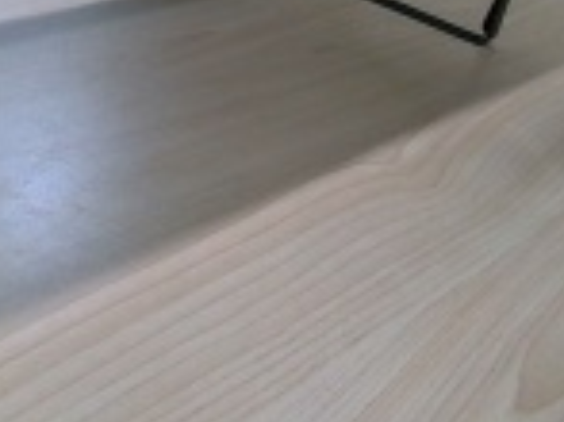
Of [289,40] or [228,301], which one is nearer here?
[228,301]

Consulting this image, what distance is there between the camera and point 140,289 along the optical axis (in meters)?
0.36

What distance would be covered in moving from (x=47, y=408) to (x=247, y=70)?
0.33 meters

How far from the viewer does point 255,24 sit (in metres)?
0.65

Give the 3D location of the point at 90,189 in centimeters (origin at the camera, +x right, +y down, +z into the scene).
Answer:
(-9.8, -1.1, 41.8)

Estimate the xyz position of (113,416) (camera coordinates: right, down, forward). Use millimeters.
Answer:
(-61, 74, 295)

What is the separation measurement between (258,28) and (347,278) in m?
0.31

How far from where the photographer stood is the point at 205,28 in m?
0.63

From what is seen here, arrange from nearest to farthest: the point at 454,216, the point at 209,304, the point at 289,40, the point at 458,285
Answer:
1. the point at 209,304
2. the point at 458,285
3. the point at 454,216
4. the point at 289,40

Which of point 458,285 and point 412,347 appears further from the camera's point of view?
point 458,285

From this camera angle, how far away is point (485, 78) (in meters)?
0.63

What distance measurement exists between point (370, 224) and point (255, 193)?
0.06 m

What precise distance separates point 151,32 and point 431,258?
29.3cm

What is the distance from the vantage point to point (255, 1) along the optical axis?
2.272 ft

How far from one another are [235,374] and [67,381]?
0.07m

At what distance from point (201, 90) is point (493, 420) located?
293 mm

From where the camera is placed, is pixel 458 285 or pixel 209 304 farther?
pixel 458 285

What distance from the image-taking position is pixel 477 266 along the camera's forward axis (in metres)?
0.42

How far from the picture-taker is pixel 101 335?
0.33 meters

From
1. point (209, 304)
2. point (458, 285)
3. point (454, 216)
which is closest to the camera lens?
point (209, 304)

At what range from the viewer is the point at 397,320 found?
14.63 inches

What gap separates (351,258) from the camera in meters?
0.41

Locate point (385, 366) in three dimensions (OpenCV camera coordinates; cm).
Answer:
(4.1, 6.3, 34.5)
